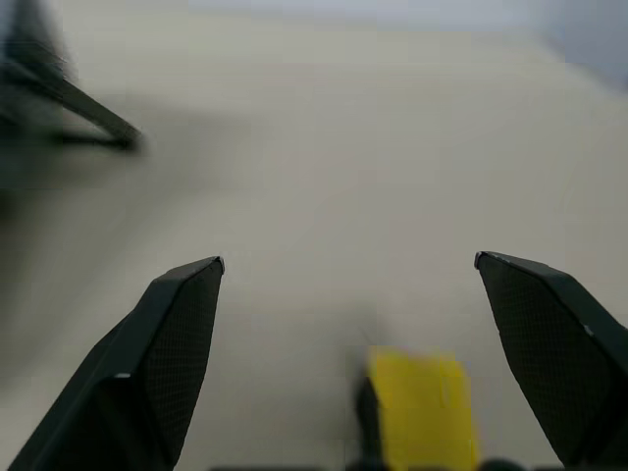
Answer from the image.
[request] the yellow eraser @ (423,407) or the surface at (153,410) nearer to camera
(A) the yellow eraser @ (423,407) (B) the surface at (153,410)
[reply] B
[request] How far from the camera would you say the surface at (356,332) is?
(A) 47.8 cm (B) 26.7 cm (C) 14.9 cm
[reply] C
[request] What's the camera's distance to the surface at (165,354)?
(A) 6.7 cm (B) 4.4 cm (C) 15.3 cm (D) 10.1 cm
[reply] A
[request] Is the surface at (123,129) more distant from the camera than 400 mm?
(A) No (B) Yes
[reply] A
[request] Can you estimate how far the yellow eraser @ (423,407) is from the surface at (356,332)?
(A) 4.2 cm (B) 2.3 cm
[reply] A
